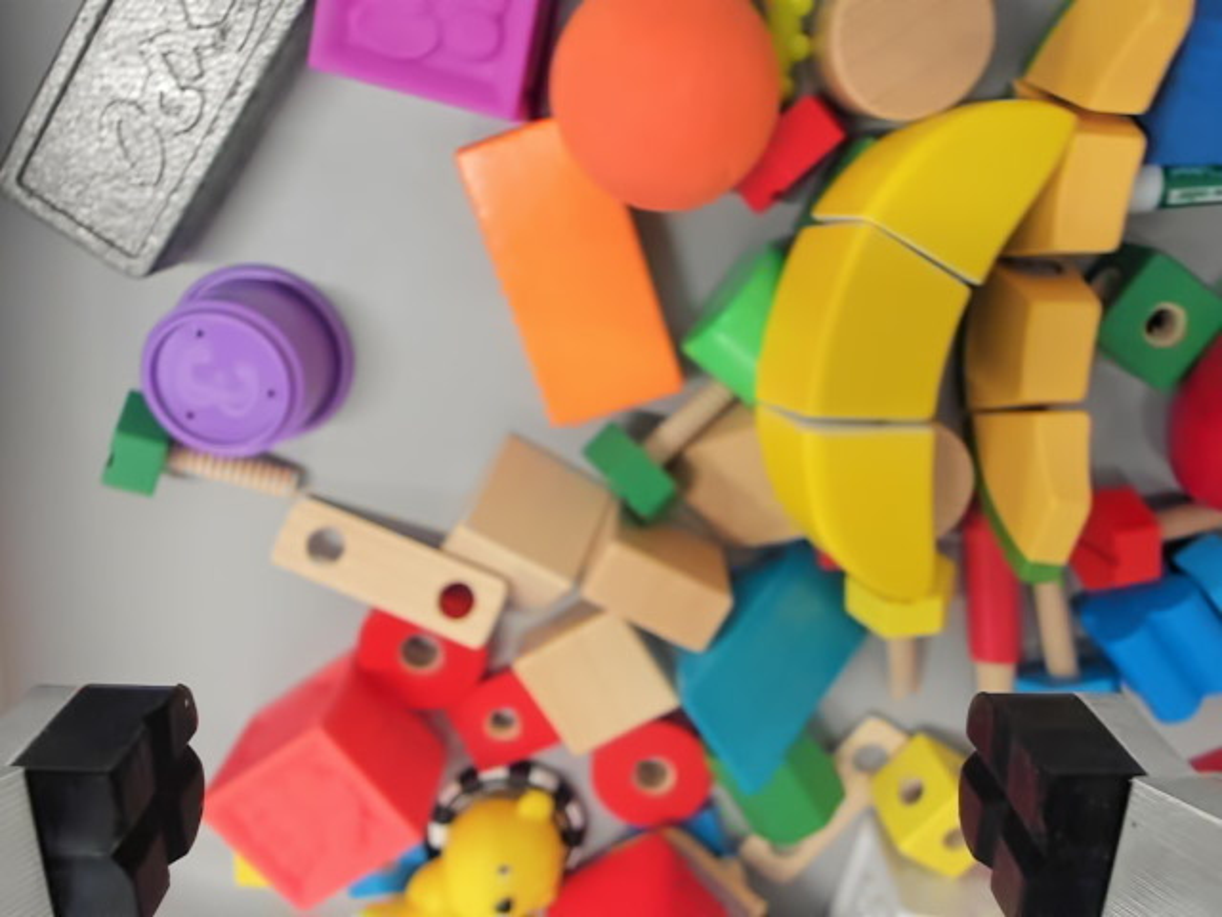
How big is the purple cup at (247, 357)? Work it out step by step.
True size ≈ 6.3 cm
Edge pixels: (150, 404), (336, 315)
Apparent size = √((336 - 150)² + (404 - 315)²) = 206 px
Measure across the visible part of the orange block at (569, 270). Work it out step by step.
True size ≈ 4.5 cm
Edge pixels: (506, 293), (641, 244)
Apparent size = √((641 - 506)² + (293 - 244)²) = 144 px
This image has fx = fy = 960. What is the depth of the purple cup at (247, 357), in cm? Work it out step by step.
Distance = focal length × true size / apparent size = 960 × 6.3 / 206 = 29.4 cm
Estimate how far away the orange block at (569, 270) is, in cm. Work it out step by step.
Distance = focal length × true size / apparent size = 960 × 4.5 / 144 = 30.0 cm
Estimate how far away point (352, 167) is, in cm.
31.0
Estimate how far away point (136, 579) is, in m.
0.354
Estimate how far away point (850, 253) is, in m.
0.246
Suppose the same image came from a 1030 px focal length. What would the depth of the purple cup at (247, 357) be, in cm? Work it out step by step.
Distance = focal length × true size / apparent size = 1030 × 6.3 / 206 = 31.5 cm
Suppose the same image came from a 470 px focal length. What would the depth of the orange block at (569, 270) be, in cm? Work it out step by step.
Distance = focal length × true size / apparent size = 470 × 4.5 / 144 = 14.7 cm
